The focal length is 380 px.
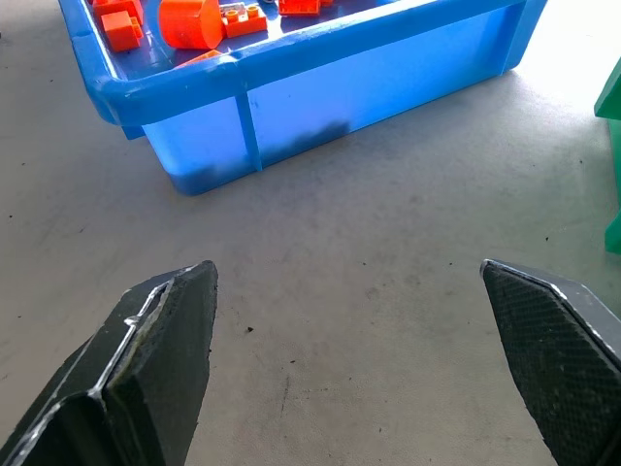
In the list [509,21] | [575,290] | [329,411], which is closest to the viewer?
[575,290]

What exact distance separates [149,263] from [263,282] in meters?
0.048

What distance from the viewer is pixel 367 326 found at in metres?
0.144

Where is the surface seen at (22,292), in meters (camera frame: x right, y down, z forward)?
(-0.112, 0.024, 0.150)

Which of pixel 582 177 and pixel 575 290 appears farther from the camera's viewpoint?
pixel 582 177

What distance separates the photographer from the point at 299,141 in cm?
20.3

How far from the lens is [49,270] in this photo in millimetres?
156

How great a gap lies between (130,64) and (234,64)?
0.160 meters

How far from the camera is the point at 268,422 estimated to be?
0.401 ft

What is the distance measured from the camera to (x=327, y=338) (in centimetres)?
14.1

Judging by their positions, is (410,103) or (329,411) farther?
(410,103)

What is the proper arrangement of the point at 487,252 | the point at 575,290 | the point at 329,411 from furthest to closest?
1. the point at 487,252
2. the point at 329,411
3. the point at 575,290

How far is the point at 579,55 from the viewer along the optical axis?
0.258 meters

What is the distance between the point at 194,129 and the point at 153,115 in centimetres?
2.2

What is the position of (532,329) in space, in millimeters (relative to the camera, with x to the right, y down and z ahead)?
(47, 20, 79)

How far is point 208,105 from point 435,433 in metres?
0.147

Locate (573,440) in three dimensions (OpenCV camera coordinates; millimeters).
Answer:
(47, 37, 67)

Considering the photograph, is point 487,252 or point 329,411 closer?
point 329,411

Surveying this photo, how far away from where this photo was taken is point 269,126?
18.6 centimetres

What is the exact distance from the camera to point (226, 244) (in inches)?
6.66

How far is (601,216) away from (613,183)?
28mm

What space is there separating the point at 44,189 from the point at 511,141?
246 mm

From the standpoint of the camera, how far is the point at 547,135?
0.690ft
